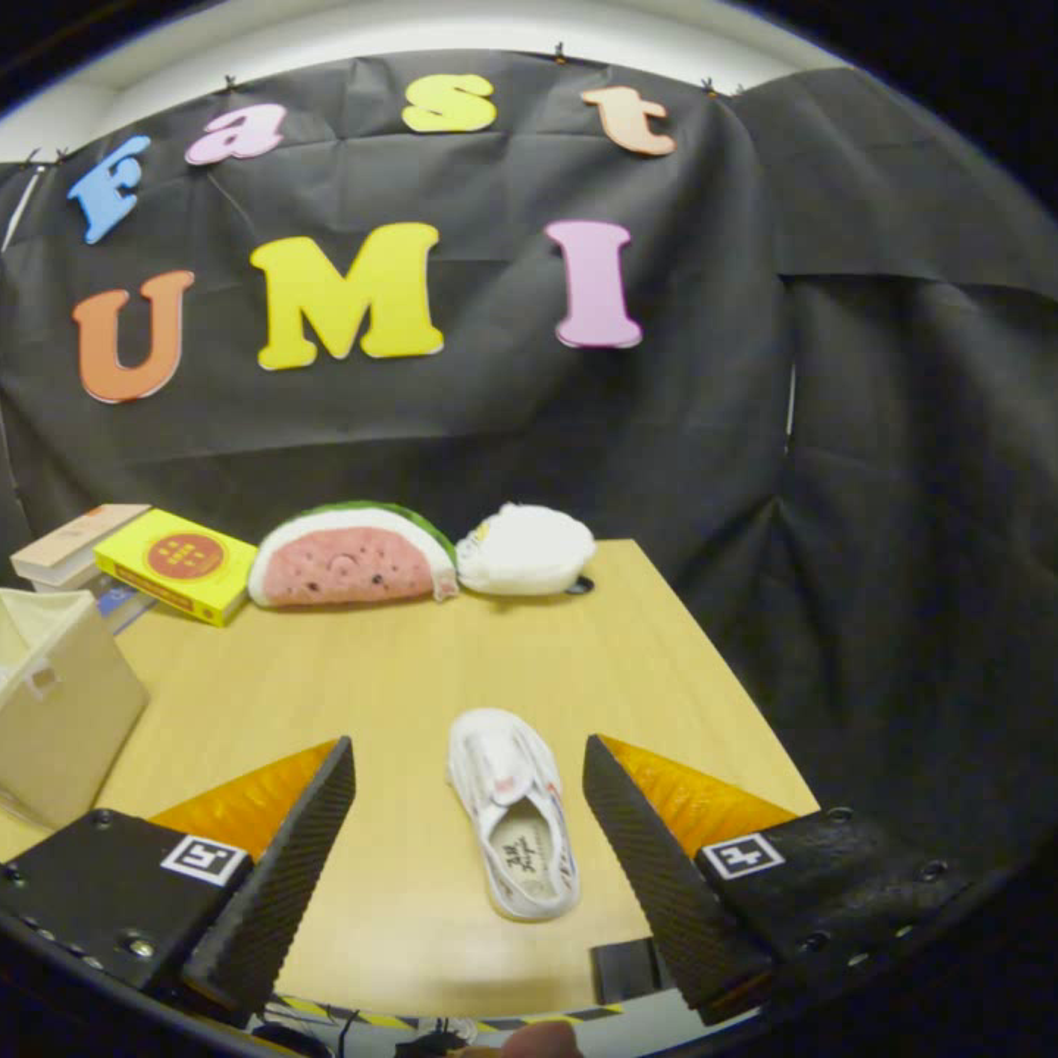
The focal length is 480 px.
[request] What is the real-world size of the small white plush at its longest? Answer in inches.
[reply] 7.6 inches
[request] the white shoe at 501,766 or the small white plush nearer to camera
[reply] the white shoe
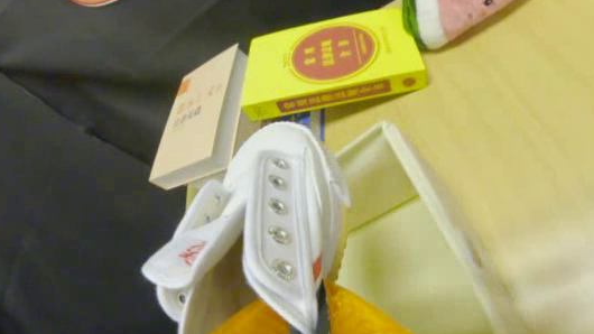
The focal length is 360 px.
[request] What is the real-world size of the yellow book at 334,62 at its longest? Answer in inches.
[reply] 10.2 inches
